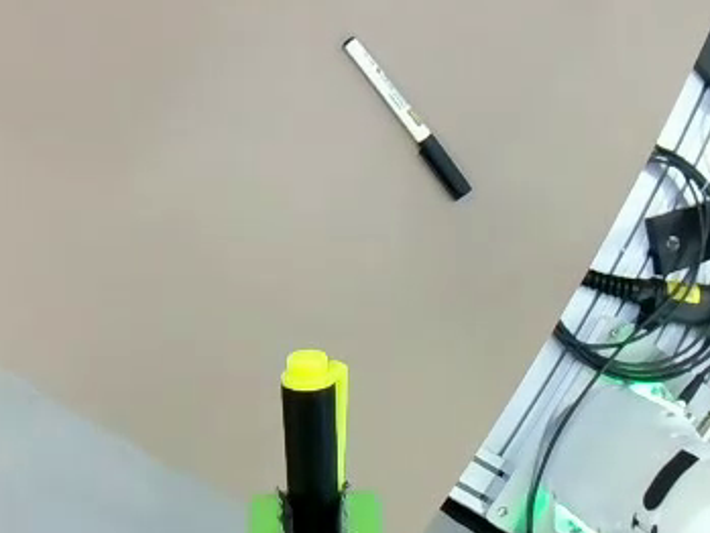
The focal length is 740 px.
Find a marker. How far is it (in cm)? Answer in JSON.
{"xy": [436, 155], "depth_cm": 50.2}
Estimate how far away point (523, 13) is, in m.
0.50
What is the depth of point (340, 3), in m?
0.49
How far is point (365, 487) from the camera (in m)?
0.54
